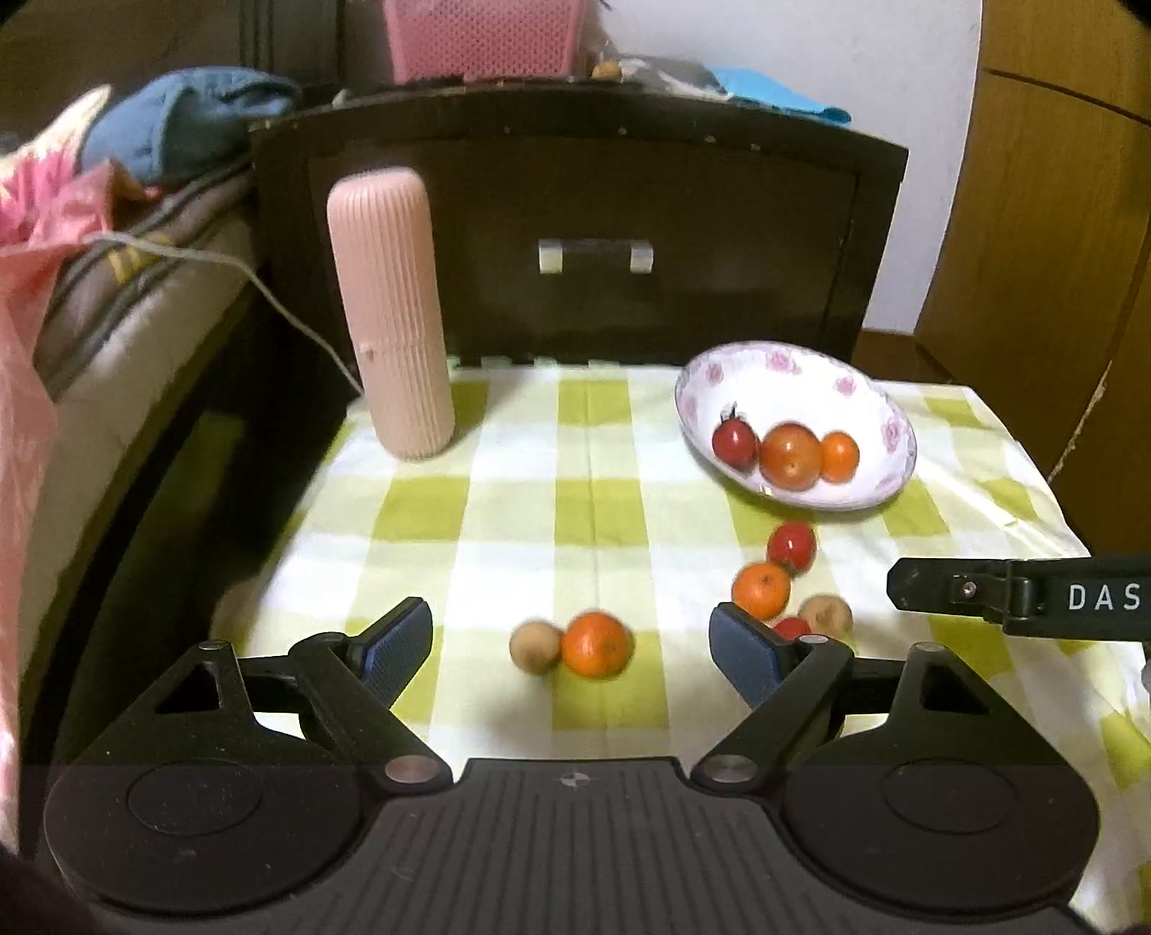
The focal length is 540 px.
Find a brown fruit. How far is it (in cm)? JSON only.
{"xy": [533, 644], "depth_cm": 24.7}
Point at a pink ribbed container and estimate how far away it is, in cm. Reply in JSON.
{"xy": [378, 212], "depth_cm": 24.7}
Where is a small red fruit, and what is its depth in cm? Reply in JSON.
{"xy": [793, 540], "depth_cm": 29.0}
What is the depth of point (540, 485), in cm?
35.4
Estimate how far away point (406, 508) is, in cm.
33.4
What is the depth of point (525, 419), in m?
0.402
